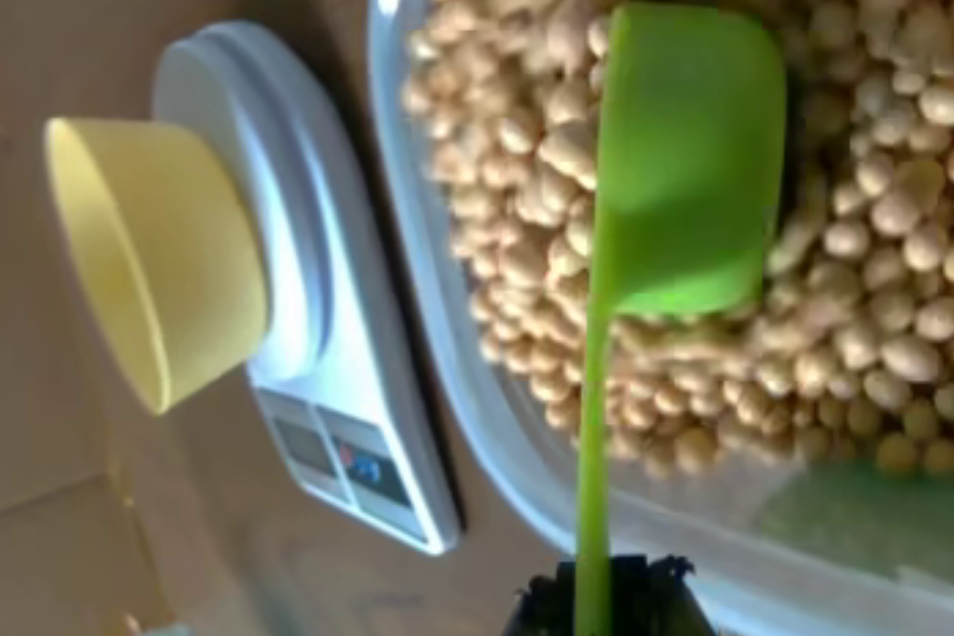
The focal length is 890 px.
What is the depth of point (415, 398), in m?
0.343
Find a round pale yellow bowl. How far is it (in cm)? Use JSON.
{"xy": [152, 209], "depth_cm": 30.3}
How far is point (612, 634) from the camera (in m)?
0.083
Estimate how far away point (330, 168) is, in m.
0.316
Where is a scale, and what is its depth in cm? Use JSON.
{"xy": [237, 89], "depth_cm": 31.5}
